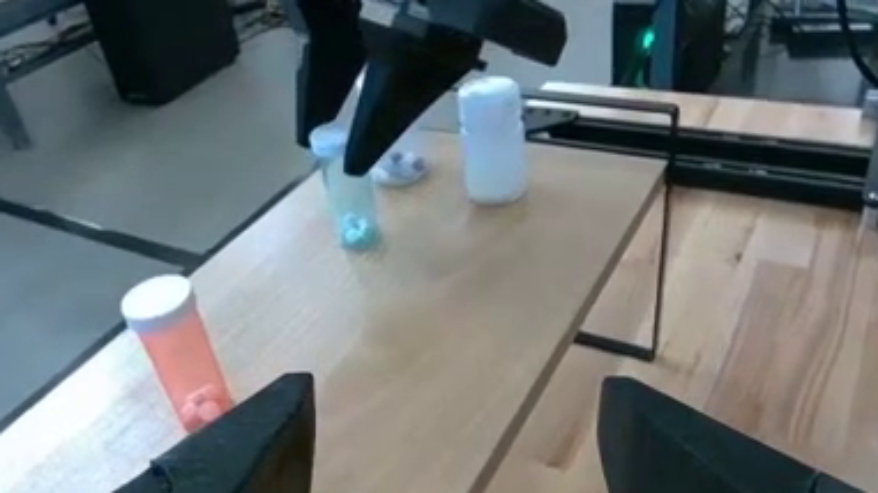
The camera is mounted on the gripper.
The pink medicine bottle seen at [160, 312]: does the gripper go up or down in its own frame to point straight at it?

Down.

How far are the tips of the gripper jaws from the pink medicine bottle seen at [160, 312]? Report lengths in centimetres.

19 cm.

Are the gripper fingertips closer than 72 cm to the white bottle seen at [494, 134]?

Yes.

